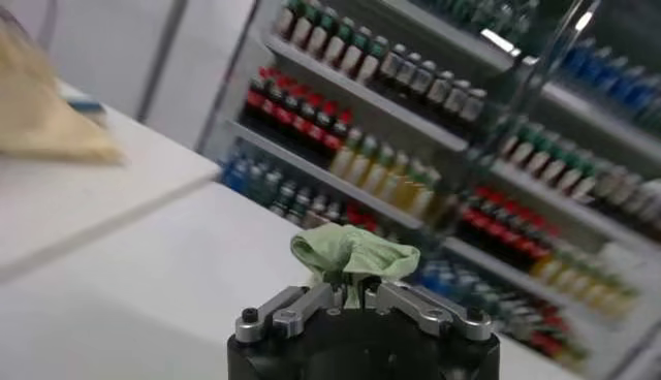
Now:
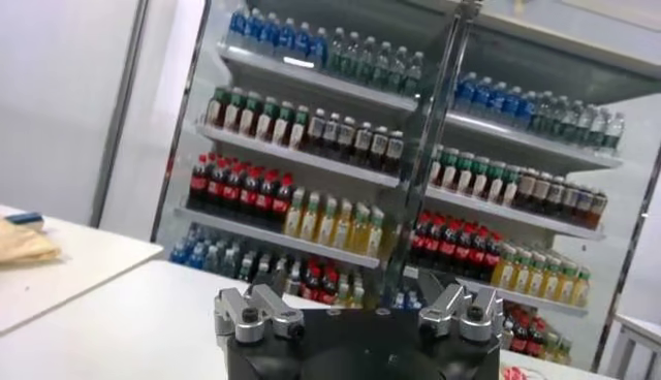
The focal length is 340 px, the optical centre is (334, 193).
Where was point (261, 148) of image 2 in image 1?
[327, 74]
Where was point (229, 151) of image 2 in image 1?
[290, 70]
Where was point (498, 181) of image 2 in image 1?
[575, 172]
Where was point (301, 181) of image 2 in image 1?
[360, 120]
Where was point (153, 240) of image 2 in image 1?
[199, 147]
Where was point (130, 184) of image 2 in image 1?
[182, 82]
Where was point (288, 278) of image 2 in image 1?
[325, 217]
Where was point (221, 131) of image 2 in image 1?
[287, 46]
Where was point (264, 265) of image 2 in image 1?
[303, 198]
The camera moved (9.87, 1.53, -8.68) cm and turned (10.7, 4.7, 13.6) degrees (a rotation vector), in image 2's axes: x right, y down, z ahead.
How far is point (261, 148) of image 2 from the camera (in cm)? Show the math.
Match in image 1: (327, 74)
Lens distortion: small
Corrected for the turn = (327, 74) rotated by (-10.7, -4.7, -13.6) degrees = (281, 148)
Parallax in x = 281 - 261 = 20 px
Pixels from centre = 281 - 334 = -53 px
Depth = (focal length · move right - pixels from centre · move ahead) / parallax = (340 · 9.87 - (-53) · (-8.68)) / 20 = (3355.8 - 460.04) / 20 = 2895.76 / 20 = 144.8 cm
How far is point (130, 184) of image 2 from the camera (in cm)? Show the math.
Match in image 1: (182, 82)
Lens distortion: small
Corrected for the turn = (182, 82) rotated by (-10.7, -4.7, -13.6) degrees = (138, 187)
Parallax in x = 138 - 130 = 8 px, too small to triangulate
Depth by eye ≈ 205.7 cm
